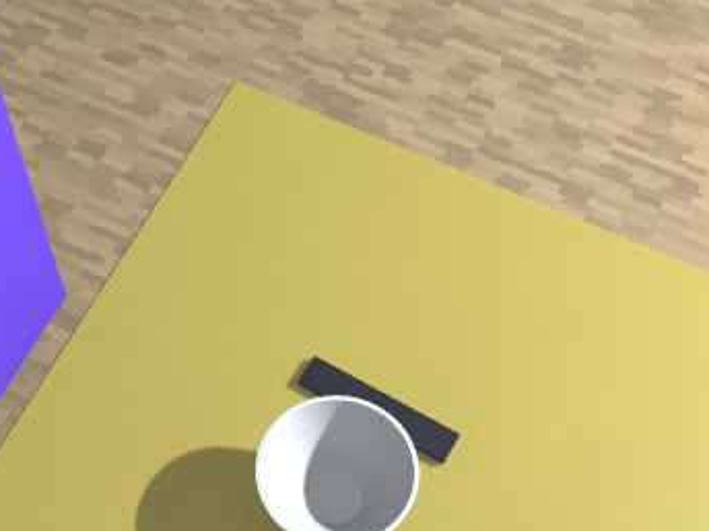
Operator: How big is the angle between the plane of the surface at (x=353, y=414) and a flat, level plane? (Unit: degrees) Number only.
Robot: 62
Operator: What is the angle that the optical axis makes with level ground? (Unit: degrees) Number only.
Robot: 60
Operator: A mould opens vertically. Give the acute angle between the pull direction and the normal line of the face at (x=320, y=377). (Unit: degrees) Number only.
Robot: 1
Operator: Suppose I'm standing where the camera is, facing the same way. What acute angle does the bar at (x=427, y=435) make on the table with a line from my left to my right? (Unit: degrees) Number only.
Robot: 30
